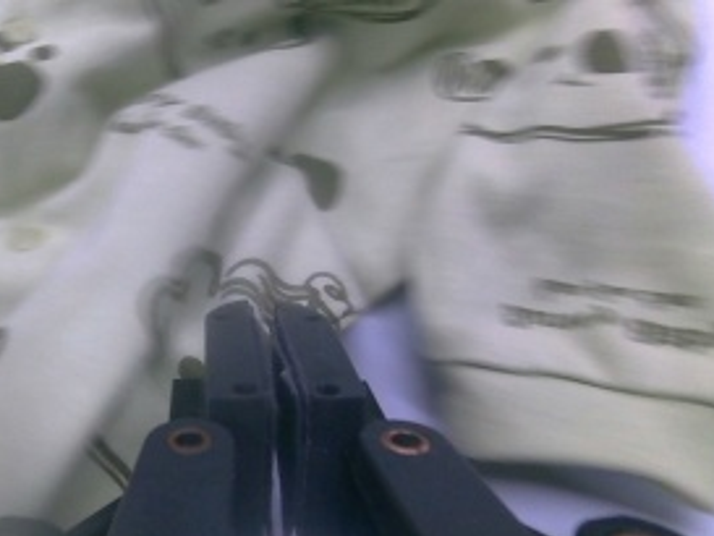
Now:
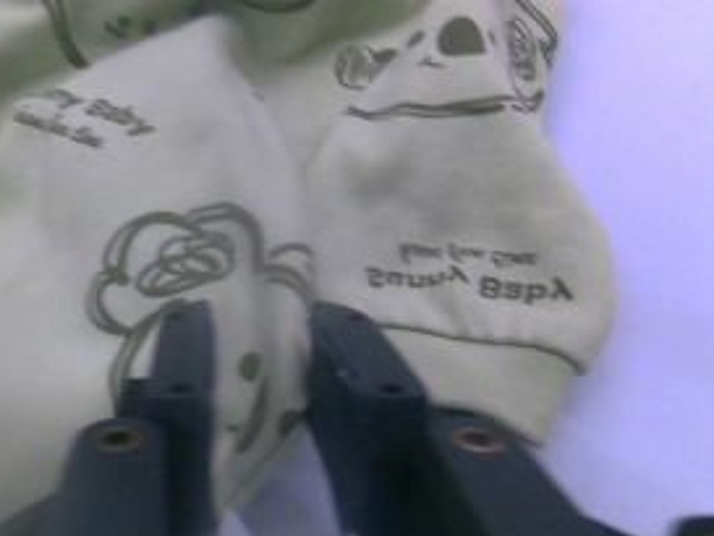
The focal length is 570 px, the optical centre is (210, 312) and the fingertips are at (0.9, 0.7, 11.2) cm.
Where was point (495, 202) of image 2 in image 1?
[646, 237]
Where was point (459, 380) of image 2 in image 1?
[617, 437]
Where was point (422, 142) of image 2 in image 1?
[564, 169]
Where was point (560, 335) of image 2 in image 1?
out of view
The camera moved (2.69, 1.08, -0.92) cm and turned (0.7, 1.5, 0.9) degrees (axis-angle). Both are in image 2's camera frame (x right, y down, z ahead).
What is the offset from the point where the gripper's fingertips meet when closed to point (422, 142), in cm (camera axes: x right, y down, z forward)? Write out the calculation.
Match in image 1: (564, 169)
Lens distortion: small
Corrected for the turn = (564, 169) rotated by (-0.7, -1.5, -0.9) degrees = (540, 173)
Disparity in x = 540 - 422 = 118 px
Pixels from centre = 540 - 210 = 330 px
Depth = (focal length * move right - pixels from centre * move ahead) / disparity = (570 * 2.69 - 330 * (-0.92)) / 118 = (1533.3 - (-303.6)) / 118 = 1836.9 / 118 = 15.6 cm
Right of the camera = (x - centre x) * depth / focal length = (422 - 210) * 15.6 / 570 = 5.8 cm
Down from the camera = (y - centre y) * depth / focal length = (142 - 312) * 15.6 / 570 = -4.7 cm
Offset = (right, down, depth) - fingertips = (5.8, -4.7, 15.6) - (0.9, 0.7, 11.2) = (4.9, -5.4, 4.4) cm
Would closing now pinch that exact spot? no
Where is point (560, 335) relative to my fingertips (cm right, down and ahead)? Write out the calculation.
Match in image 1: out of view, so can't triangulate
Depth ≈ 11.5 cm
Right of the camera = (x - centre x) * depth / focal length = (560 - 210) * 11.5 / 570 = 7.1 cm
Down from the camera = (y - centre y) * depth / focal length = (335 - 312) * 11.5 / 570 = 0.5 cm
Offset = (right, down, depth) - fingertips = (7.1, 0.5, 11.5) - (0.9, 0.7, 11.2) = (6.2, -0.2, 0.3) cm
Would closing now pinch that exact spot? no
